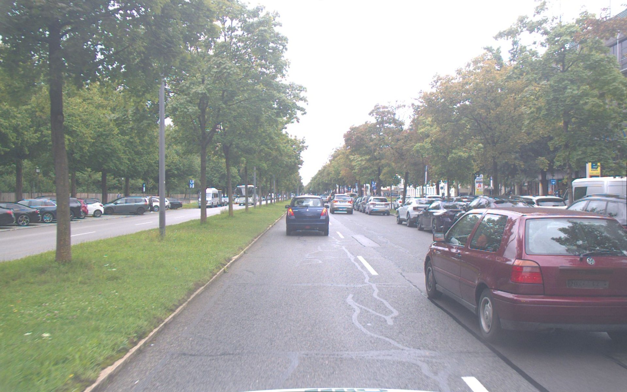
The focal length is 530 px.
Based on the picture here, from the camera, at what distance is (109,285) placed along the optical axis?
7.79 metres

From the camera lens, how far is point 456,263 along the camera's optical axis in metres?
6.78

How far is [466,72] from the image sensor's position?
22.9 meters

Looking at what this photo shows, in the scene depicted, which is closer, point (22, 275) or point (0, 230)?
point (22, 275)

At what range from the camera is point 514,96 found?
2030 cm

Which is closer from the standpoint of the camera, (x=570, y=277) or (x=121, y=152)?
(x=570, y=277)

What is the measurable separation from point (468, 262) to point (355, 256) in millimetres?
6869

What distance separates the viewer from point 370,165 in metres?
57.6

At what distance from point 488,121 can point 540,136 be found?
2.65 metres

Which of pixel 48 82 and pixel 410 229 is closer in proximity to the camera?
pixel 48 82

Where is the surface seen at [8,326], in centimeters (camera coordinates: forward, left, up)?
(528, 311, -128)

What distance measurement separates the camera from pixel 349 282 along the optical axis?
9.35m

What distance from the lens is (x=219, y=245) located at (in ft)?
44.8

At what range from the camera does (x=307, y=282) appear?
31.0ft

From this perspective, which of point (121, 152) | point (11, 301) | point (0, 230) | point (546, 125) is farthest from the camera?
point (121, 152)

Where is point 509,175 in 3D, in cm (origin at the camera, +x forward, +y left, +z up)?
(5751, -2084, 176)

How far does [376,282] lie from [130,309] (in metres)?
4.65

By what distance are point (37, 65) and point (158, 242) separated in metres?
5.90

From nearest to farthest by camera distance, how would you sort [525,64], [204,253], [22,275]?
[22,275] → [204,253] → [525,64]

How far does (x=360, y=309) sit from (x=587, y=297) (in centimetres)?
372

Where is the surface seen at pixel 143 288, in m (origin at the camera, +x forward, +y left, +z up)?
(7.51, 2.49, -1.30)

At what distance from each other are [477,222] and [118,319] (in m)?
4.38

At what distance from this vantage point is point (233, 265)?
37.9 ft
